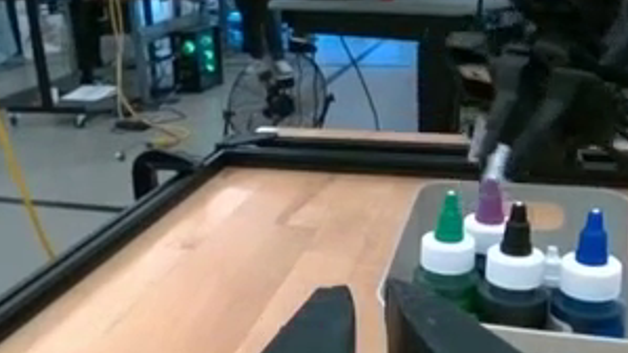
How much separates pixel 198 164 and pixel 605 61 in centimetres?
46.7

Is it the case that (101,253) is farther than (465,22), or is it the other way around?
(465,22)

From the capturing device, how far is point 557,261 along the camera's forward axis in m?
0.344

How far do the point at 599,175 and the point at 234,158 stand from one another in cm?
40.9

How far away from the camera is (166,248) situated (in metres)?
0.606

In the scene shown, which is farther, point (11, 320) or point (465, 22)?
point (465, 22)

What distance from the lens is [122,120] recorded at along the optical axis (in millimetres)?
4581

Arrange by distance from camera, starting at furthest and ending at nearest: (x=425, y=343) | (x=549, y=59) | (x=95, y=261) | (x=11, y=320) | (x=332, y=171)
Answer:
(x=332, y=171), (x=95, y=261), (x=11, y=320), (x=549, y=59), (x=425, y=343)

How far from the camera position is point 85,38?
4.869 meters

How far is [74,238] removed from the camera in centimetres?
274.8

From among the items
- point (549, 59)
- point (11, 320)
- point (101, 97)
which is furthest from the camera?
point (101, 97)

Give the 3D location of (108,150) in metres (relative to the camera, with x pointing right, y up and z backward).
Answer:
(-1.202, 0.152, -3.942)

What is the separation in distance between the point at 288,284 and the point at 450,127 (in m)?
0.709

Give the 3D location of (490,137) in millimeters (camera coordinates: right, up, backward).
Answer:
(114, 25, -442)

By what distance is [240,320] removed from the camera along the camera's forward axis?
0.485 m

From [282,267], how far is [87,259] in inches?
6.55

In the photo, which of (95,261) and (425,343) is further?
(95,261)

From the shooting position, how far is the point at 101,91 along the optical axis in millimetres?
4968

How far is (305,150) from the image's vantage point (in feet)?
2.735

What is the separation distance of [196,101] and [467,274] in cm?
473.2

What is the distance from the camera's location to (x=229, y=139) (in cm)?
86.0

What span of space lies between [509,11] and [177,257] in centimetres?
33.6

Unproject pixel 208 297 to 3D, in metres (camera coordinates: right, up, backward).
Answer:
(-0.081, -0.093, -0.521)
